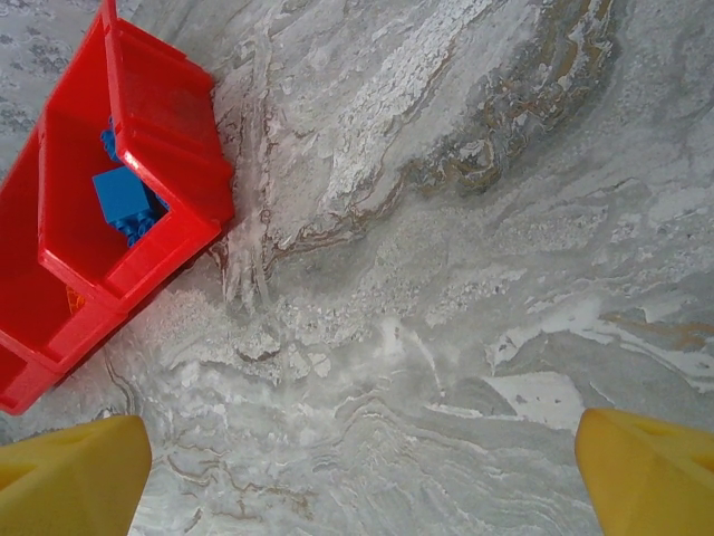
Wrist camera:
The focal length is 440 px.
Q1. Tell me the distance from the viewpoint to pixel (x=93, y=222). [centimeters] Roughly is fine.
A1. Depth: 32 cm.

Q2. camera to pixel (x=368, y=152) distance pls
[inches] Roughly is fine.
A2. Somewhere near 9 in.

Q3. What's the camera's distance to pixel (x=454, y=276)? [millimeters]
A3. That's 187 mm.

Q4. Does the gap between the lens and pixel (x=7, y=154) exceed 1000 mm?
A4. No.

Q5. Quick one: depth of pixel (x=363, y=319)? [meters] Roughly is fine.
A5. Roughly 0.21 m from the viewpoint.

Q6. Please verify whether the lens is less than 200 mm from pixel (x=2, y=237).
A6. No.

